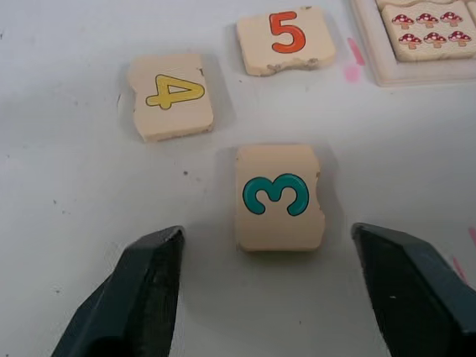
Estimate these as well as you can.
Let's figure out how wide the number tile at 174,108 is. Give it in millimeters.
26 millimeters

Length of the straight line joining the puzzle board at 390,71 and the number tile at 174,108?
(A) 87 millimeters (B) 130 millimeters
A

